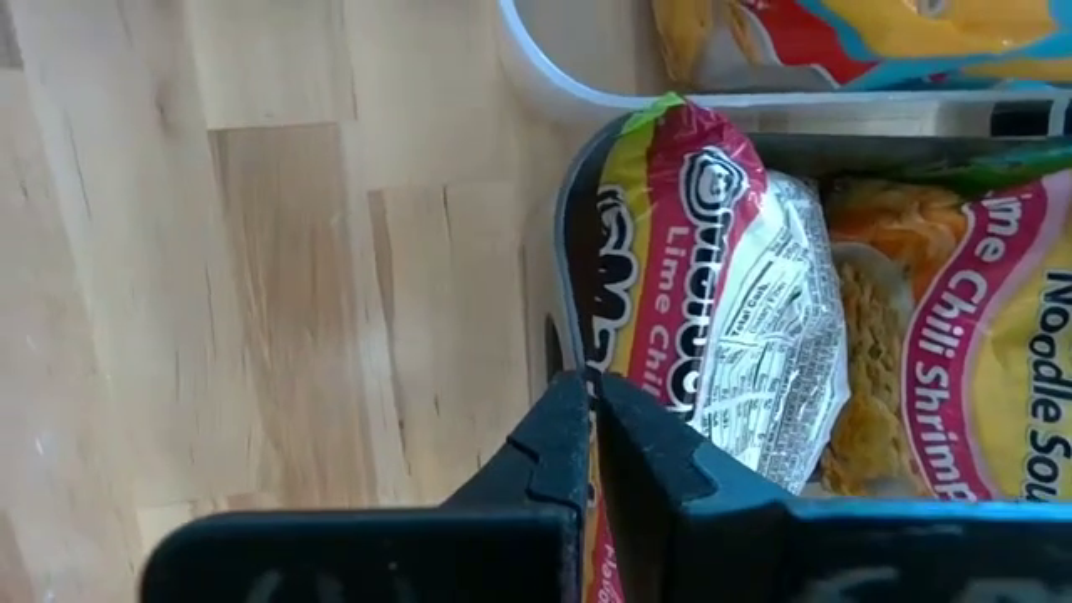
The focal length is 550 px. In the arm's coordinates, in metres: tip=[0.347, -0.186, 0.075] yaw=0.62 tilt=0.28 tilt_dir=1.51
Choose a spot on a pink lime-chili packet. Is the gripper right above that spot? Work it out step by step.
Pink lime-chili packet: pixel (736, 335)
Spot straight below the gripper: (534, 324)
Error right in the image: about 0.027 m
Error up in the image: about 0.012 m (as if seen from straight overhead; perspective puts the point's pixel below the landing spot)
Image right, in the arm's axes = (cos(yaw), sin(yaw)) = (cos(0.62), sin(0.62)) = (0.814, 0.581)
Image up, in the arm's axes = (-sin(yaw), cos(yaw)) = (-0.581, 0.814)
Move = error right * image right + error up * image up = 0.027 * (0.814, 0.581) + 0.012 * (-0.581, 0.814) = (0.015, 0.025) m
Goal = tip + move = (0.347, -0.186) + (0.015, 0.025) = (0.362, -0.161) m
Distance to move = sqrt(0.015^2 + 0.025^2) = 0.029 m
Lined up (within 0.02 m)? 0.029 >= 0.02, so no
